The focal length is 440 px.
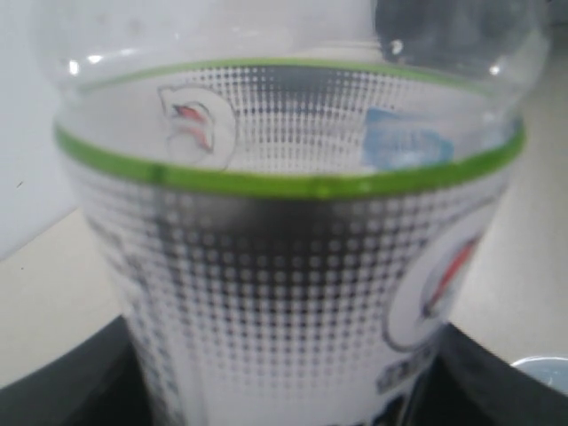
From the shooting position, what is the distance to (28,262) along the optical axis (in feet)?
1.04

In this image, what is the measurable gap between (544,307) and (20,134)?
1.185 ft

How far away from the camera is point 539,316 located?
0.20 m

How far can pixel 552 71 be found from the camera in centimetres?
45.4

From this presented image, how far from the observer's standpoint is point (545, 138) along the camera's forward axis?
1.100 feet

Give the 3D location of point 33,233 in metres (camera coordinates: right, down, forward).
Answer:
(-0.200, 0.033, 0.355)

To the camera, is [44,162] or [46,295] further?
[44,162]

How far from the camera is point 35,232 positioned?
0.36 m

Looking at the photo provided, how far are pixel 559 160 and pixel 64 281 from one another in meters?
0.34

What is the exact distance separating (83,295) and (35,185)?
0.427 ft

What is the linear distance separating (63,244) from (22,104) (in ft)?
0.37

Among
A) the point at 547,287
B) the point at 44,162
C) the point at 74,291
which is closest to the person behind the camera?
the point at 547,287

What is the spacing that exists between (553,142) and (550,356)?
20.0cm

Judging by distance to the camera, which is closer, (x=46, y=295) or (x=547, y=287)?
(x=547, y=287)

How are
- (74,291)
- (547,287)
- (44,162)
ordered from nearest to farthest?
(547,287), (74,291), (44,162)

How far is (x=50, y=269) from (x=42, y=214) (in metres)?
0.08

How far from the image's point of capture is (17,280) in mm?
299

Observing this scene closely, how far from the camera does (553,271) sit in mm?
219

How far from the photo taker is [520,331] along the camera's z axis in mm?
194

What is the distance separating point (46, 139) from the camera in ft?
1.18

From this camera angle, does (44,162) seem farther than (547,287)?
Yes

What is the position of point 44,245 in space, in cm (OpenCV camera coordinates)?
(-18.0, 3.9, 33.3)

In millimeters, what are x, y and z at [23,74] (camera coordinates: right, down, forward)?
(-196, -90, 334)
